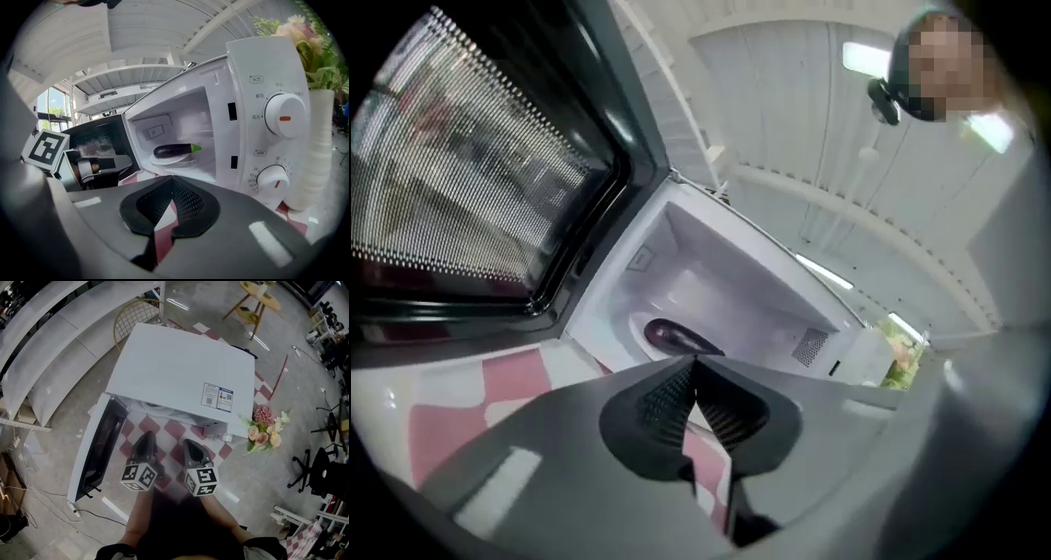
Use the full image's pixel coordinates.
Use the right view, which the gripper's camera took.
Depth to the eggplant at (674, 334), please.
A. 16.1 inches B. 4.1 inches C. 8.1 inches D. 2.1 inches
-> C. 8.1 inches
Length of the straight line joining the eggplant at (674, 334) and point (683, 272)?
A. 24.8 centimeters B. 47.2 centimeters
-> A. 24.8 centimeters
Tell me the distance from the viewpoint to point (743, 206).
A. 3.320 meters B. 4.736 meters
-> A. 3.320 meters
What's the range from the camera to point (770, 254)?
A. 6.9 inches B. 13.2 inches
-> A. 6.9 inches
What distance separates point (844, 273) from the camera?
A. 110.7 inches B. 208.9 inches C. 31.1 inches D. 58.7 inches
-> A. 110.7 inches
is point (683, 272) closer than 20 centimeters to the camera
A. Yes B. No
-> B. No
